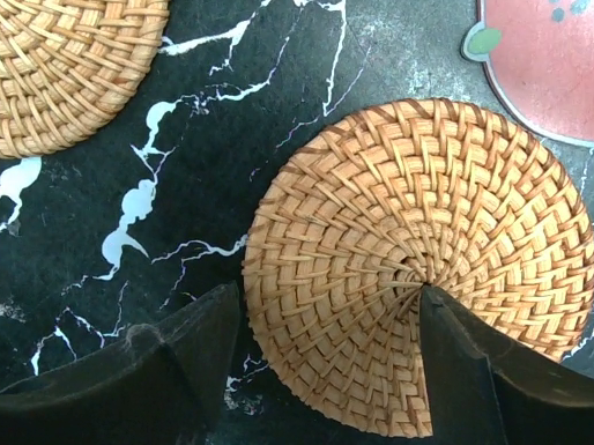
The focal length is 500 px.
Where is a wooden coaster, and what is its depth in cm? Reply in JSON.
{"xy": [427, 195], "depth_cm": 14.3}
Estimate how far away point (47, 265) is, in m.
0.151
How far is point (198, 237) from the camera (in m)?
0.151
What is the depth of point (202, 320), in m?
0.113
